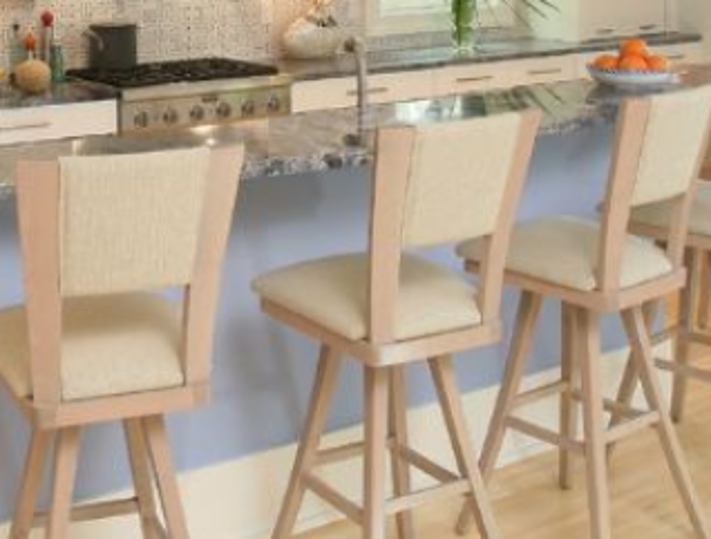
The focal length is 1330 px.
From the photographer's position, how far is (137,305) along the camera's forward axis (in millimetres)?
2531

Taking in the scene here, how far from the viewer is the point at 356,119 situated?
125 inches

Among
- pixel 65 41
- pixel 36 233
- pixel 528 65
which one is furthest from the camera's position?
pixel 528 65

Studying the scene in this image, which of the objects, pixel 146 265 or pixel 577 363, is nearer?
pixel 146 265

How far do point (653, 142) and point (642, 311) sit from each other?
2.73 feet

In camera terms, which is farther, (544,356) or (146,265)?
(544,356)

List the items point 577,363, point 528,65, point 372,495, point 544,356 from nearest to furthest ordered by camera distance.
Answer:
point 372,495 → point 577,363 → point 544,356 → point 528,65

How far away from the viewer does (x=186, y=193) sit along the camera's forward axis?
221 cm

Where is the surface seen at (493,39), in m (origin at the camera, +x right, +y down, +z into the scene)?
(0.71, -1.20, 7.00)

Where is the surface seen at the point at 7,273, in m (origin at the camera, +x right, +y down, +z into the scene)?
(-0.74, 0.01, 2.79)

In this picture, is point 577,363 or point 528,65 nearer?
point 577,363

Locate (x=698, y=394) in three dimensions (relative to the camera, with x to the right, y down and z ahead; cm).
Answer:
(106, 38, 442)

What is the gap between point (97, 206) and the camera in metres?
2.13

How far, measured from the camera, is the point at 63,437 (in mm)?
2357

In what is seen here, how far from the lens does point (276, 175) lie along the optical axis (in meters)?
2.94

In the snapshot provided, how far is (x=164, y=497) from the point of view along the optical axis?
239 centimetres

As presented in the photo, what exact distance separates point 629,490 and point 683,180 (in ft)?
3.03

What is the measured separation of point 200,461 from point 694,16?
5073 mm

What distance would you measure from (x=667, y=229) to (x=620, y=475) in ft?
2.29

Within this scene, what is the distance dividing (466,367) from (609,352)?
653 millimetres

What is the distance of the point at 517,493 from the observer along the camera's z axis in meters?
3.65

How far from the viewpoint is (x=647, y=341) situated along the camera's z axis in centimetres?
332

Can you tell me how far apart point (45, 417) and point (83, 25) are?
359 centimetres
